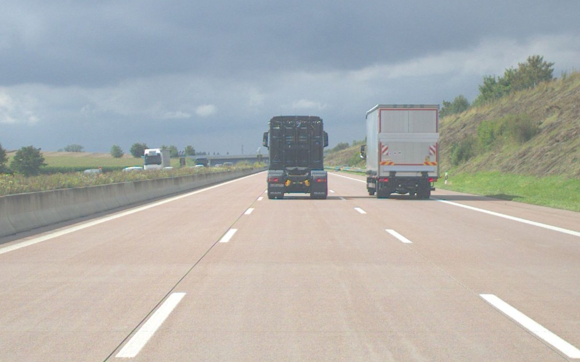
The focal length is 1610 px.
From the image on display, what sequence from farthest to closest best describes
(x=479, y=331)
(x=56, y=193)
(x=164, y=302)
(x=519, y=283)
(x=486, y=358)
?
(x=56, y=193) > (x=519, y=283) > (x=164, y=302) > (x=479, y=331) > (x=486, y=358)

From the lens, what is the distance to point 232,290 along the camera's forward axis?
739 inches

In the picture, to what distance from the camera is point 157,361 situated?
40.2ft

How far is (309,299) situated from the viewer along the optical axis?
17698 millimetres

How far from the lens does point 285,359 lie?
40.6 ft

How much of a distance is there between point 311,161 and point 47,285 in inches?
2007

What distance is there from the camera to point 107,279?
20405mm

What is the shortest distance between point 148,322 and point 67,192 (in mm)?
26361

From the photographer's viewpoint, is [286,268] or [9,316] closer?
[9,316]

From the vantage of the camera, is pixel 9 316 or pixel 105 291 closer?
pixel 9 316

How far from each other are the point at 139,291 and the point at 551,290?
484cm

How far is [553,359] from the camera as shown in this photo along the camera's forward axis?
12414mm

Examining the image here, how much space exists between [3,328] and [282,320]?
2629mm

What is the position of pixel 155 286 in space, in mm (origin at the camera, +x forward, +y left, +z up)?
(19461, 1623, -1259)

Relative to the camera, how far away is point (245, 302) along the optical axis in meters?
17.2

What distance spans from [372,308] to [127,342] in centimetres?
382

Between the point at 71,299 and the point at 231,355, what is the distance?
5528 mm

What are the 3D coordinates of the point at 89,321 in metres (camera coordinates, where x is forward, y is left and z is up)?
(15.17, 1.88, -1.32)

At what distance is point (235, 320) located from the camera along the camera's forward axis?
15.3 m

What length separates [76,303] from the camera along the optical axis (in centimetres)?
1714

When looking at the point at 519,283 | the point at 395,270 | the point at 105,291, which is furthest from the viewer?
the point at 395,270

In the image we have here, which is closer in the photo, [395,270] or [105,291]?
[105,291]

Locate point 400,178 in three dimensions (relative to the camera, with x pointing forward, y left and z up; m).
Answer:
(65.95, -4.54, 0.09)
